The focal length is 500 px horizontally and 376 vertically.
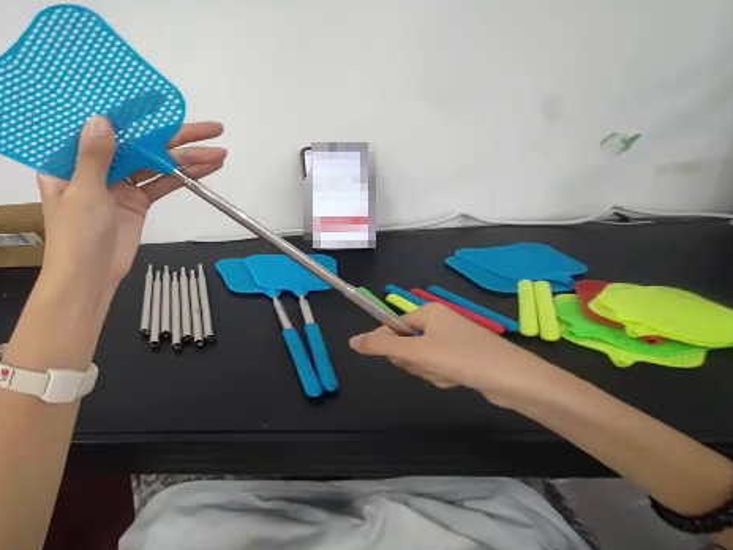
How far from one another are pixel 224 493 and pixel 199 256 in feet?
1.078

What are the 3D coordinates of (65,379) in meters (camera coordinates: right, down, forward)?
(-0.138, 0.067, 0.214)

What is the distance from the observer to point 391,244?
2.243ft

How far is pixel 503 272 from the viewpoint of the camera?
0.594 metres

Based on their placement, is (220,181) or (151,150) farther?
(220,181)

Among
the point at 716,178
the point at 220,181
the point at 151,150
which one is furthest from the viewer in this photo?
the point at 716,178

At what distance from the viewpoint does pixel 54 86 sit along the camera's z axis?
0.661 feet

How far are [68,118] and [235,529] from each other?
1.493 ft

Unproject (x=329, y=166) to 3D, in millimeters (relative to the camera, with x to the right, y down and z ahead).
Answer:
(-43, -169, 596)

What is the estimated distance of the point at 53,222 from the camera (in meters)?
0.205

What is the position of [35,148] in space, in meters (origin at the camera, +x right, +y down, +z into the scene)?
(-0.156, -0.079, 0.203)

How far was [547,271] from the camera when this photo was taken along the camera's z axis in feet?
1.951

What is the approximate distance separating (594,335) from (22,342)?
16.88 inches

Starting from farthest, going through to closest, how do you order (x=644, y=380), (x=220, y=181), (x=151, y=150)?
(x=220, y=181)
(x=644, y=380)
(x=151, y=150)

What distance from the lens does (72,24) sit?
0.199 metres

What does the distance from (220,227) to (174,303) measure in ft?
0.542

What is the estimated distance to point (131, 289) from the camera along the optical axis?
1.740ft

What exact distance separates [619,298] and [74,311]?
0.470 metres

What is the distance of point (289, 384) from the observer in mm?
411

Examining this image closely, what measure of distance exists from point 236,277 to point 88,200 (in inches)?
13.94

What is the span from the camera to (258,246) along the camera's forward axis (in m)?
0.636

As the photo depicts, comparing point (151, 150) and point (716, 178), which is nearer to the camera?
point (151, 150)
